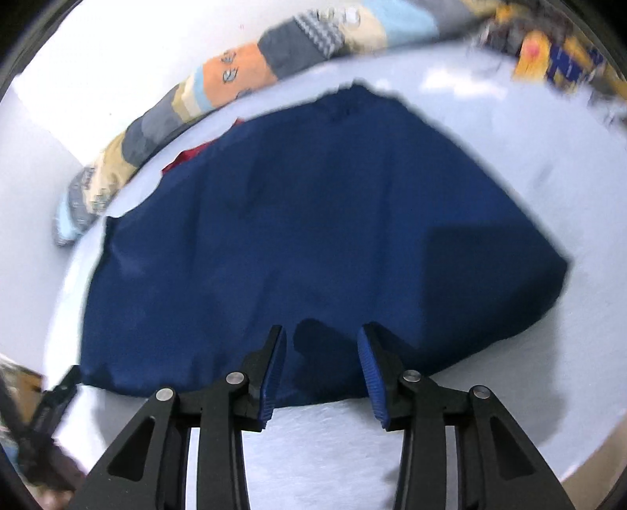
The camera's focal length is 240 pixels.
Comparing pixel column 422, row 262 with pixel column 187, row 294, the object at greater depth is pixel column 187, row 294.
Of pixel column 418, row 209 and pixel column 289, row 214, the shallower in depth is pixel column 418, row 209.
The distance between the lens and pixel column 265, row 243 is 7 in.
The estimated depth of pixel column 293, row 203 from the camera is 7 in.
Seen from the camera, pixel column 188, row 380 lies at a depth of 5 in.
Pixel column 418, row 209 and pixel column 188, row 380 are 7 in apart.
